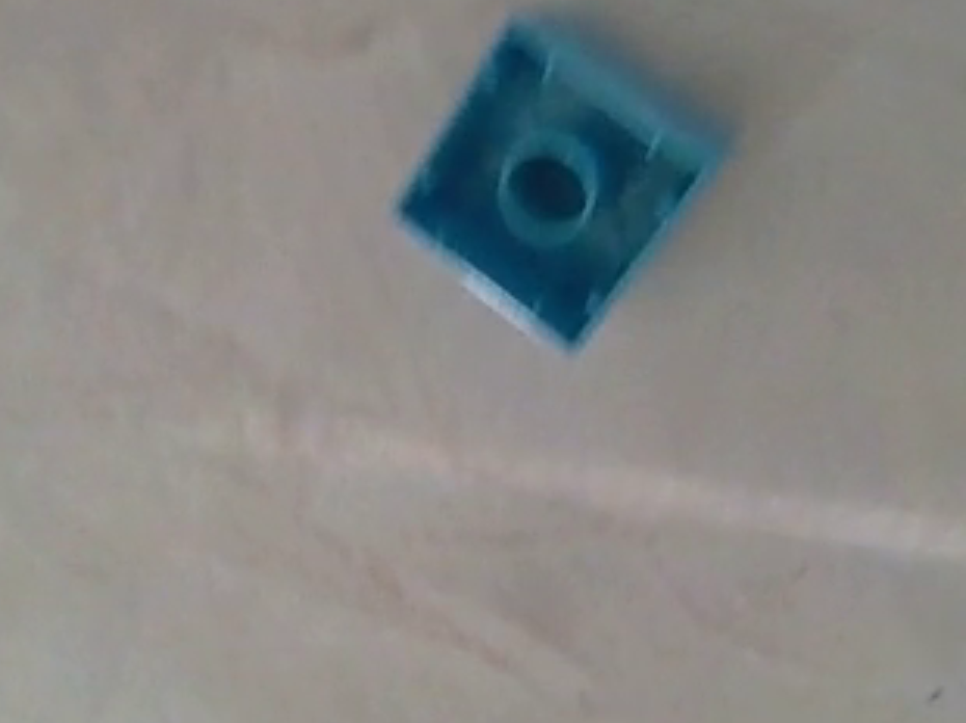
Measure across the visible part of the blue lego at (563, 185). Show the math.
Real size ≈ 3.1 cm
Opposite edges: (460, 112), (653, 249)
Apparent size = √((653 - 460)² + (249 - 112)²) = 237 px
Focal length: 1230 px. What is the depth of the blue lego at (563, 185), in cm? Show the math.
Depth = focal length · real size / apparent size = 1230 · 3.1 / 237 = 16.1 cm
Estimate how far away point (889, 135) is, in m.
0.16
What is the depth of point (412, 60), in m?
0.18
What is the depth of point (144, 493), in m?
0.23
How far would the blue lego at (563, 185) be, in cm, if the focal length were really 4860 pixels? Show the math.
Depth = focal length · real size / apparent size = 4860 · 3.1 / 237 = 63.6 cm
